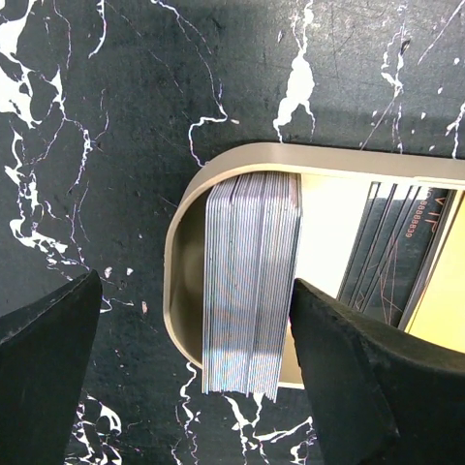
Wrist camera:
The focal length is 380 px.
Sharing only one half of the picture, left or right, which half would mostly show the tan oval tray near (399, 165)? right
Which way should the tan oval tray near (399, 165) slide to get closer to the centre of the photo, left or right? left
